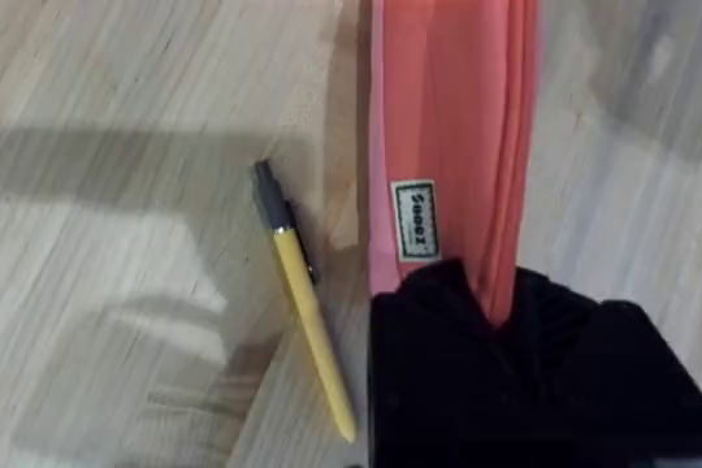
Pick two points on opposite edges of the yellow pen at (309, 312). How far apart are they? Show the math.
Real size ≈ 14.6 cm
Edge pixels: (261, 162), (351, 440)
Size in the image = √((351 − 261)² + (440 − 162)²) = 292 px
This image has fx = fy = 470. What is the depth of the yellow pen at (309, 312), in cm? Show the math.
Depth = focal length × real size ÷ size in the image = 470 × 14.6 ÷ 292 = 23.5 cm
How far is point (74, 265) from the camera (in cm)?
19.7
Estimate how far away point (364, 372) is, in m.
0.248
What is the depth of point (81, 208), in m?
0.198
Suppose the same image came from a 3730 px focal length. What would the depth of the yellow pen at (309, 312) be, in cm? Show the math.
Depth = focal length × real size ÷ size in the image = 3730 × 14.6 ÷ 292 = 186.5 cm
